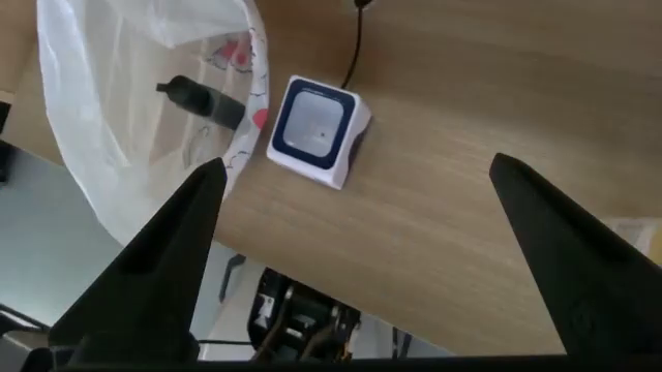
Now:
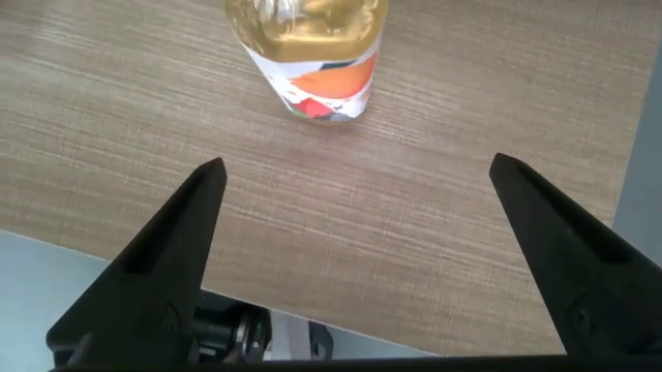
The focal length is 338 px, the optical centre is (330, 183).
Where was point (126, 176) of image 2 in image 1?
[450, 296]
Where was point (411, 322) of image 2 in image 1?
out of view
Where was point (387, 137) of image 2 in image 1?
hidden
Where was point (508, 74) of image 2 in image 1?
out of view
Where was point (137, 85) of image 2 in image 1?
[460, 236]
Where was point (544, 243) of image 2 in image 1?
on the gripper
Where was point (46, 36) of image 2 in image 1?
[396, 196]
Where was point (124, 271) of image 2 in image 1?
on the gripper
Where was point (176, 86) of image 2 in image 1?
[489, 240]
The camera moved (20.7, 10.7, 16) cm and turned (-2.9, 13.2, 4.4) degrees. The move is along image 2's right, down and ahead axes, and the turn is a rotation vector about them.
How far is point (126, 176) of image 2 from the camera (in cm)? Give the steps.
Match in image 1: (450, 296)
Lens distortion: small
Without the rotation = (450, 296) rotated by (2.9, -13.2, -4.4) degrees = (374, 266)
Shift in x = 374 − 126 = 248 px
Pixels from centre = 374 − 330 = 44 px
Depth = (focal length × move right − pixels from centre × move ahead) / shift = (338 × 20.7 − 44 × 16) / 248 = (6996.6 − 704) / 248 = 6292.6 / 248 = 25.4 cm
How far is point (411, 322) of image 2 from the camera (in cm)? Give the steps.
Match in image 1: out of view, so can't triangulate
Estimated depth ≈ 24.1 cm
